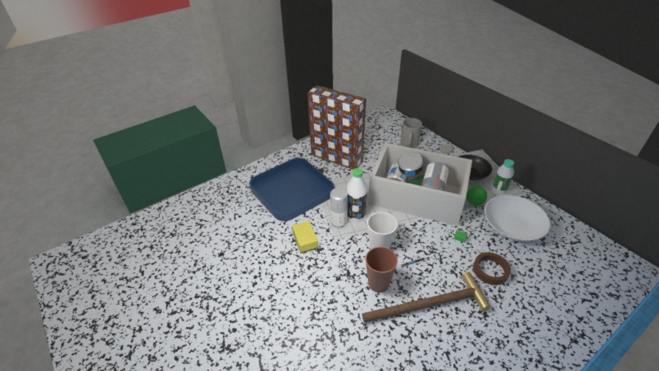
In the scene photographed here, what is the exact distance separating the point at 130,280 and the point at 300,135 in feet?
5.98

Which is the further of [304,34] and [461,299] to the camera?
[304,34]

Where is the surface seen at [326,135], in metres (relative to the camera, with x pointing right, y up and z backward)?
(-0.012, 0.185, -1.485)

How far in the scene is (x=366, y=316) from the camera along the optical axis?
41.16 inches

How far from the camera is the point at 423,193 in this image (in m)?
1.27

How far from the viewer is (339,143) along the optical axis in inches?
58.21

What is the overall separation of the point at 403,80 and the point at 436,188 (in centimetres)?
72.3

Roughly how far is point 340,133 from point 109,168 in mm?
1369

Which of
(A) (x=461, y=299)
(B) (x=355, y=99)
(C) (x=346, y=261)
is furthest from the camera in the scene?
(B) (x=355, y=99)

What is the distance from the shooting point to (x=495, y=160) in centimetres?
159.0

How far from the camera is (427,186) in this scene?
4.243ft

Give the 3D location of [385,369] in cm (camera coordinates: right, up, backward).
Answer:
(13.3, -44.0, -96.8)

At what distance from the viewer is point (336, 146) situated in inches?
58.77

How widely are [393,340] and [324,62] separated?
2001 millimetres

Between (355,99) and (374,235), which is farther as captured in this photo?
(355,99)

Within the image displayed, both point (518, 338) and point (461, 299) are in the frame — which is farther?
point (461, 299)

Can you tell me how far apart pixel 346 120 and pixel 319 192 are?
0.27 m

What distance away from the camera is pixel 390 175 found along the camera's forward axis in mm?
1379

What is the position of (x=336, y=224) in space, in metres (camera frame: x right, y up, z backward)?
(0.022, -0.123, -1.290)

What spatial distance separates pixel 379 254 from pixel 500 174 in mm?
555

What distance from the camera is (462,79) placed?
1.56 meters

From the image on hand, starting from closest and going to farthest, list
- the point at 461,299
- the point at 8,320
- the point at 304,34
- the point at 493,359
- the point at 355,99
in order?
the point at 493,359 → the point at 461,299 → the point at 355,99 → the point at 8,320 → the point at 304,34

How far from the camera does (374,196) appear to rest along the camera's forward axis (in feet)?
4.43
